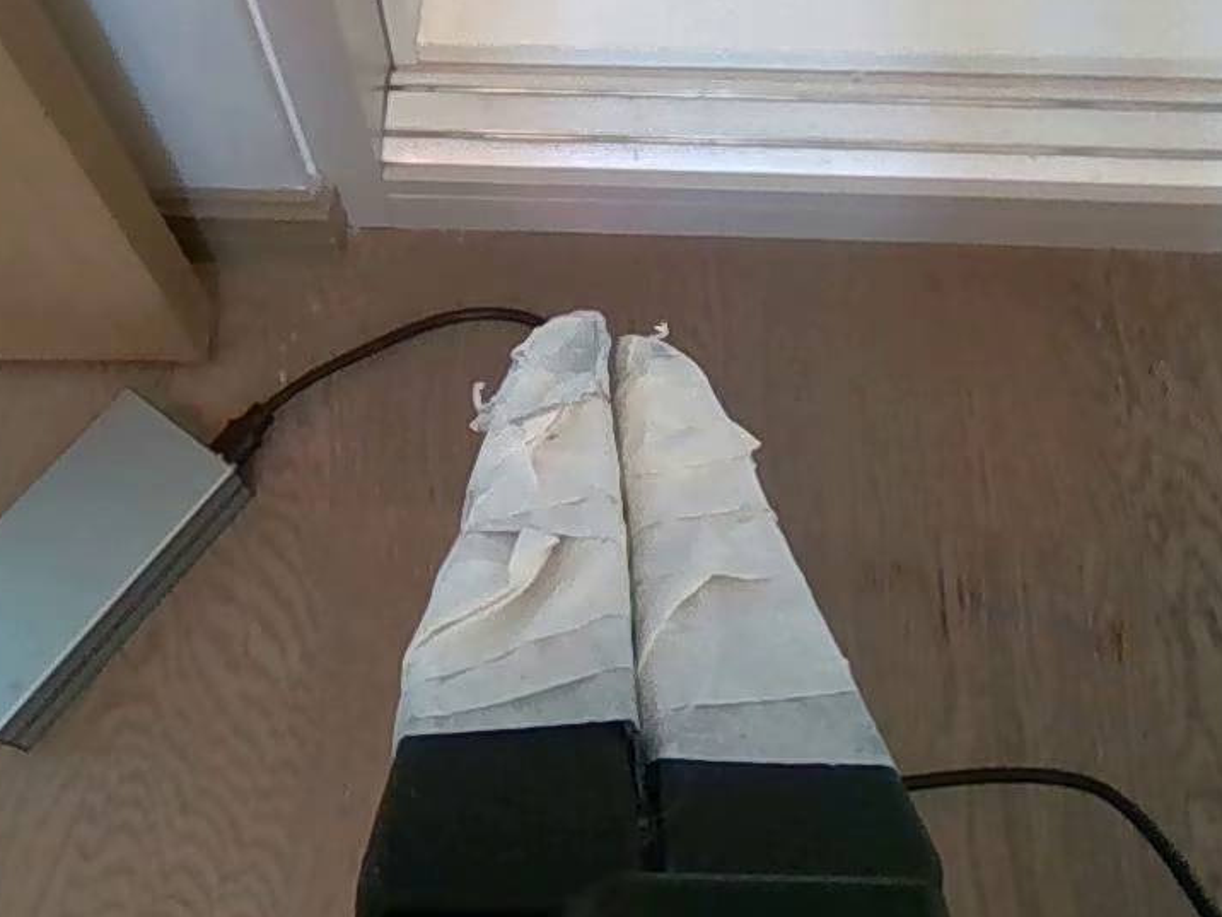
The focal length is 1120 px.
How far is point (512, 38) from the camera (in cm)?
83.3
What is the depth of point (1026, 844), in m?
0.653
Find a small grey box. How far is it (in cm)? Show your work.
Pixel: (50, 589)
Endpoints: (10, 507), (136, 627)
Size in pixels = sqrt((136 - 10)**2 + (627 - 507)**2) = 174 px
Physical size ~ 11.0 cm
Distance = focal length * physical size / size in pixels = 1120 * 11.0 / 174 = 70.8 cm
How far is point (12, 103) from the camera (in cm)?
52.3
